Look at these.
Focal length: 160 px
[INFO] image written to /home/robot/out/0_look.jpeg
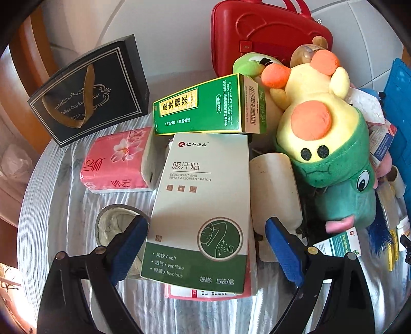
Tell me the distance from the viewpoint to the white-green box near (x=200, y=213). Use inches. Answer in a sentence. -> The range from the camera to the white-green box near (x=200, y=213) is 4.5 in.
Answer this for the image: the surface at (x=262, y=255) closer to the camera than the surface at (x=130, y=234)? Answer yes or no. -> no
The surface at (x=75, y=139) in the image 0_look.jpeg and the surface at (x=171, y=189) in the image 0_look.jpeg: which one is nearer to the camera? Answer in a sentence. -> Weighing the surface at (x=75, y=139) in the image 0_look.jpeg against the surface at (x=171, y=189) in the image 0_look.jpeg for camera distance, the nearer is the surface at (x=171, y=189) in the image 0_look.jpeg.
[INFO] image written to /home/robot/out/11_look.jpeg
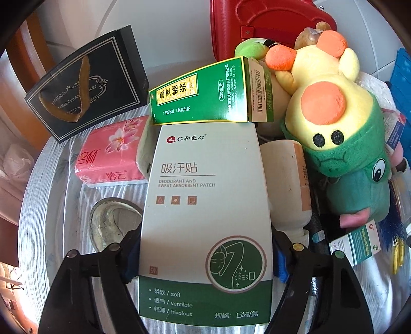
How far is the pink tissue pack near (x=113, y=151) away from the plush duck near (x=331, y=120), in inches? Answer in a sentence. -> The real-world distance between the pink tissue pack near (x=113, y=151) and the plush duck near (x=331, y=120) is approximately 9.2 in.
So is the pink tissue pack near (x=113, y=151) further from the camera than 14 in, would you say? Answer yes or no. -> no
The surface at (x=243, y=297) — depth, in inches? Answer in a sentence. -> The depth of the surface at (x=243, y=297) is 2.4 in.
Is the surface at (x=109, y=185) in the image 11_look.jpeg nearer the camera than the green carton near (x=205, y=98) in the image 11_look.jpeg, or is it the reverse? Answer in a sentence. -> Of the surface at (x=109, y=185) in the image 11_look.jpeg and the green carton near (x=205, y=98) in the image 11_look.jpeg, nearest the camera position is the green carton near (x=205, y=98) in the image 11_look.jpeg.
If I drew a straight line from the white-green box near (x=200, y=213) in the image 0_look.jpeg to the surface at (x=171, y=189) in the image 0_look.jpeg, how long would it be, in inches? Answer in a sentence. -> Measured in 3D, the distance from the white-green box near (x=200, y=213) in the image 0_look.jpeg to the surface at (x=171, y=189) in the image 0_look.jpeg is 1.3 in.
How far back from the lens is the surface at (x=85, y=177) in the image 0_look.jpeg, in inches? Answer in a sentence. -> The surface at (x=85, y=177) in the image 0_look.jpeg lies at roughly 7.4 in from the camera.
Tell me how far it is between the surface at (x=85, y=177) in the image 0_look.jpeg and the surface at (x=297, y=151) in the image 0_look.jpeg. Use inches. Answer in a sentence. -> The 3D distance between the surface at (x=85, y=177) in the image 0_look.jpeg and the surface at (x=297, y=151) in the image 0_look.jpeg comes to 10.9 in.
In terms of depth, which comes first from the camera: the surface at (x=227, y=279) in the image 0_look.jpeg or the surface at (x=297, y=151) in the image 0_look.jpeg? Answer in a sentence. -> Depth-wise, of the surface at (x=227, y=279) in the image 0_look.jpeg and the surface at (x=297, y=151) in the image 0_look.jpeg, the nearer is the surface at (x=227, y=279) in the image 0_look.jpeg.
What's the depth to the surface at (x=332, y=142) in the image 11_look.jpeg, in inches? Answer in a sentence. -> The distance from the camera to the surface at (x=332, y=142) in the image 11_look.jpeg is 4.1 in.
